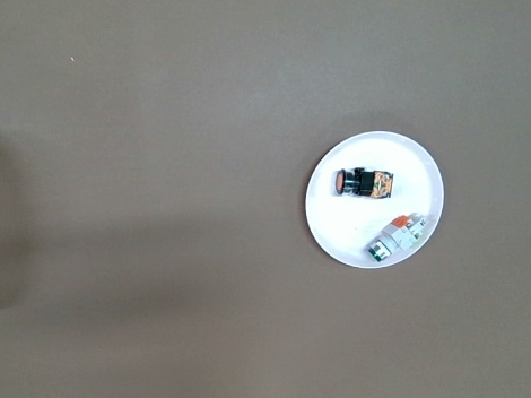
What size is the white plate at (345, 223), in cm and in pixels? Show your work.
Actual size ≈ 18.4 cm
Opposite edges: (306, 200), (443, 200)
Size in pixels = 443 − 306 = 137 px
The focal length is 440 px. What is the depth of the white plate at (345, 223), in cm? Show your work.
Depth = focal length × actual size / size in pixels = 440 × 18.4 / 137 = 59.1 cm
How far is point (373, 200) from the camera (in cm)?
60.0
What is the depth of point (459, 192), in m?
0.597
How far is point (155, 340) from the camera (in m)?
0.661
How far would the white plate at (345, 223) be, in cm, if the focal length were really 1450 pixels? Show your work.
Depth = focal length × actual size / size in pixels = 1450 × 18.4 / 137 = 194.7 cm
